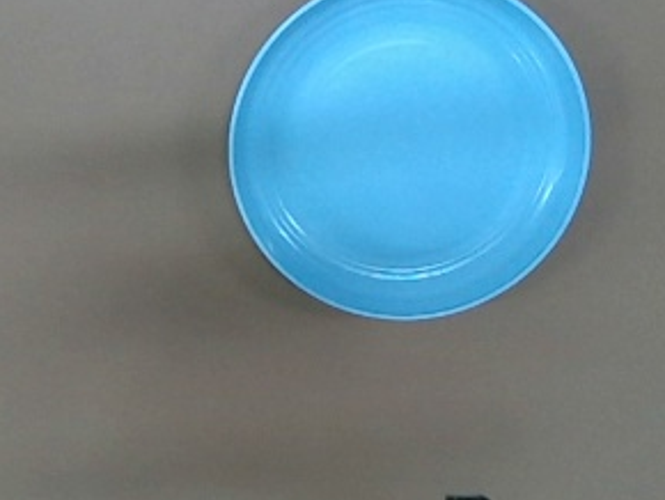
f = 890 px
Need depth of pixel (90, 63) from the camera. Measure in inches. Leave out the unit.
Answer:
19
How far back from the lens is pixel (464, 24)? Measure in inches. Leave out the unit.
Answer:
19
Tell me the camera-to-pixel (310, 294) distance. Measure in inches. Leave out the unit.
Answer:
21
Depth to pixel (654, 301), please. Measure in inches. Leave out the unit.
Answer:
22
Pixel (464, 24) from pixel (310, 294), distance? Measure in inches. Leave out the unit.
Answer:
7
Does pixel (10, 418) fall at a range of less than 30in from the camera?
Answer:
yes
